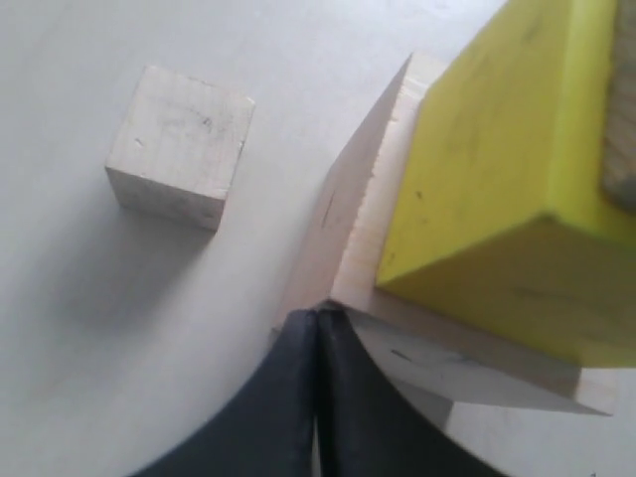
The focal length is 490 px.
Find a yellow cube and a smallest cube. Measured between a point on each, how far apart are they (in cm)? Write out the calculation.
Yellow cube: pixel (509, 242), depth ≈ 7.3 cm
Smallest cube: pixel (173, 159), depth ≈ 15.8 cm
Gap in the image plane ≈ 7.8 cm
Depth gap = 15.8 − 7.3 = 8.5 cm
Total distance = √(gap in the image plane² + depth gap²) = √(7.8² + 8.5²) = 11.5 cm
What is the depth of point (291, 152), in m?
0.212
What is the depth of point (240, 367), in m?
0.179
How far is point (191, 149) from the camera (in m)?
0.160
